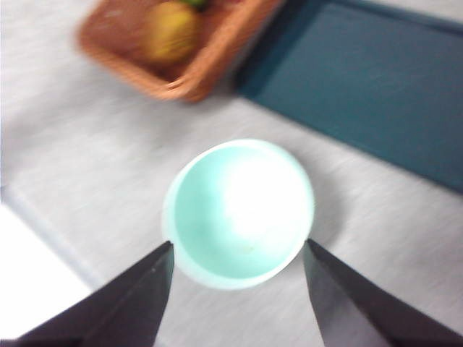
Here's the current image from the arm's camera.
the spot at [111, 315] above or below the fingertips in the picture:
below
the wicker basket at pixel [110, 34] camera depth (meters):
0.416
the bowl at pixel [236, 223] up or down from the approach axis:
down
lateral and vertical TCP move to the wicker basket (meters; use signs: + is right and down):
-0.161, -0.085
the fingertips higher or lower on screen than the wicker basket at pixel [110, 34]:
lower
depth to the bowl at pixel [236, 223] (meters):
0.316
